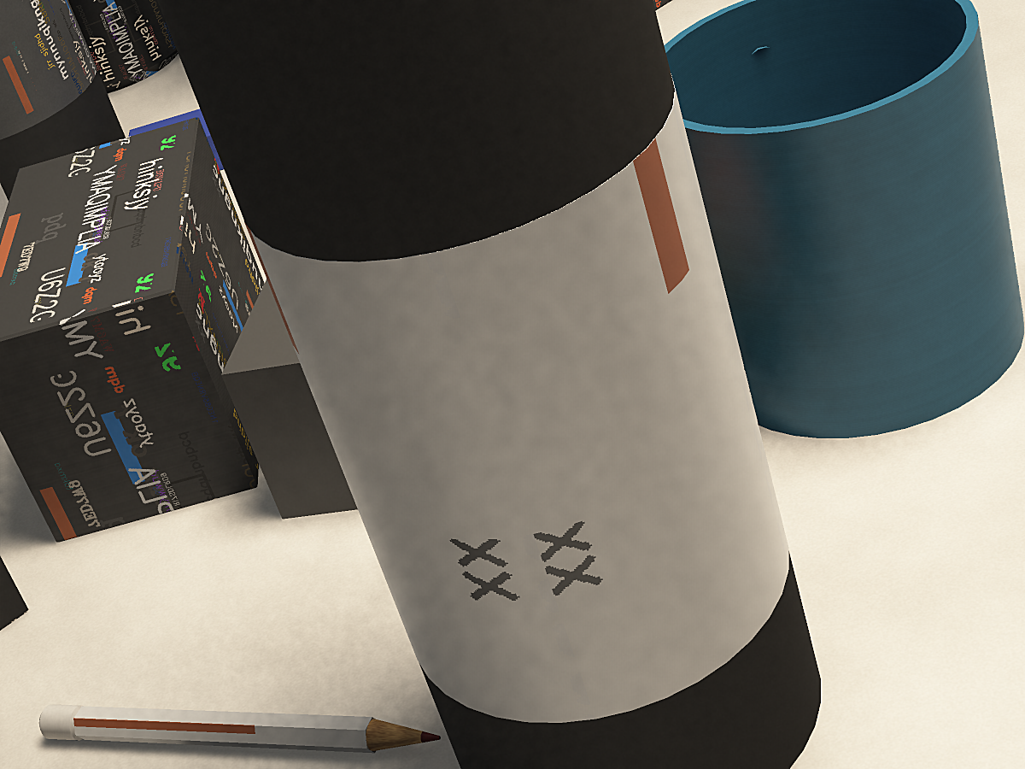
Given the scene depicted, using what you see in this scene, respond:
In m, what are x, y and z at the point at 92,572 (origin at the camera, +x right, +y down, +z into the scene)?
(-0.124, 0.056, 0.571)

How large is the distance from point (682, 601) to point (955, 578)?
10.5 centimetres

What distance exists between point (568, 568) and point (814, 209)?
0.487 ft

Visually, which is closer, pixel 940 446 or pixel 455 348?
pixel 455 348

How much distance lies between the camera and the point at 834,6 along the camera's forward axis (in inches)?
21.47

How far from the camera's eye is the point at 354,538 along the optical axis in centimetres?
54.9

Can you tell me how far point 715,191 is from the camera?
0.50 m

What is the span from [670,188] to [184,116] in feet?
1.57

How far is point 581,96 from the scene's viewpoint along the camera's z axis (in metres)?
0.34

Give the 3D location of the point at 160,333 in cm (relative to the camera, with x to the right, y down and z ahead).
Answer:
(-10.1, -1.5, 55.3)

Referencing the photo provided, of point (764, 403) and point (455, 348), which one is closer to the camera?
point (455, 348)

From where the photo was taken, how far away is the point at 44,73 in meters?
0.77

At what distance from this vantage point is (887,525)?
490 mm

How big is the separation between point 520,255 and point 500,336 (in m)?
0.02

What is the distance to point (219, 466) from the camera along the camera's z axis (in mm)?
578

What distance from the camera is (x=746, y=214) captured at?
1.621ft

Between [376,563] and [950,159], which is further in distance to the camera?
[376,563]
